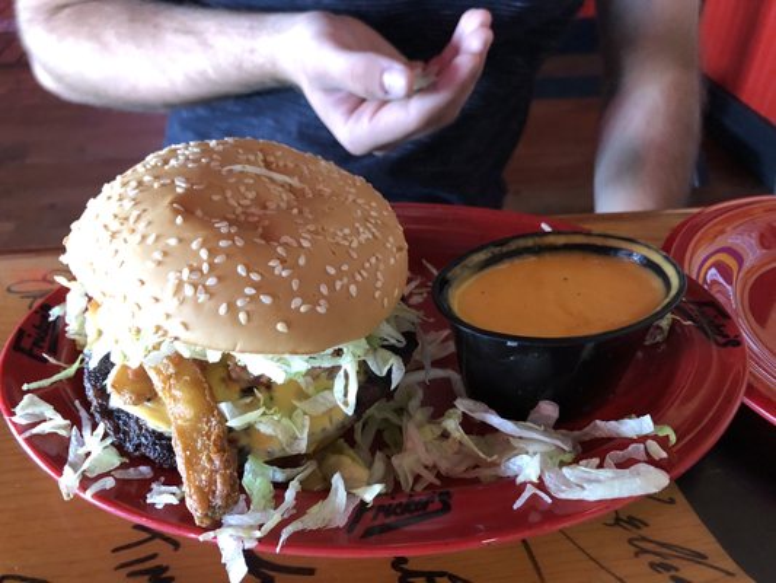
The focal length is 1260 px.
Tell me the distance between the burger at [235, 308] and the top bun at [240, 249]. [mm] Number only.
20
Quick one: depth of the spot at [472, 299]? [mm] Number only.
429
Say the depth of the beef patty. [mm] Number only.
397
